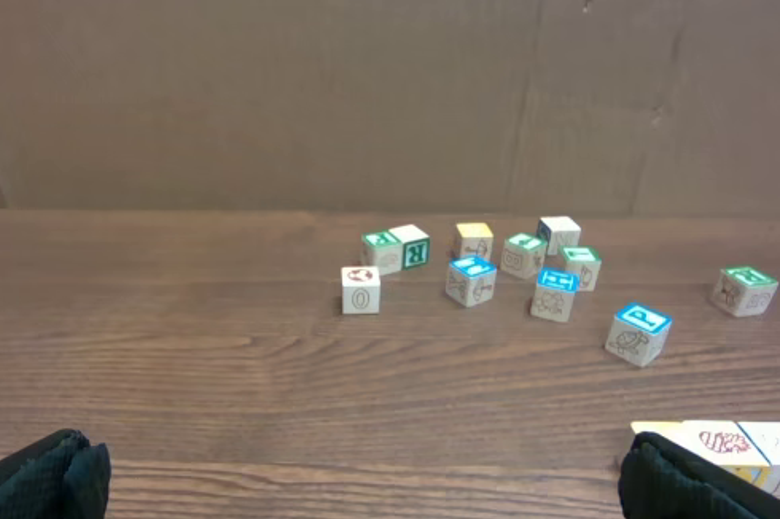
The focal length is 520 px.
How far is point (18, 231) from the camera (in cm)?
57.9
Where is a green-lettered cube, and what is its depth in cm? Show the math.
Position in the image: (745, 285)
Edges: (732, 313), (753, 270)
Size in the image = √((753 − 732)² + (313 − 270)²) = 48 px
Physical size ≈ 3.9 cm
Distance = focal length × physical size ÷ size in the image = 520 × 3.9 ÷ 48 = 42.2 cm
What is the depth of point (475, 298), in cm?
44.1
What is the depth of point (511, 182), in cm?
60.0
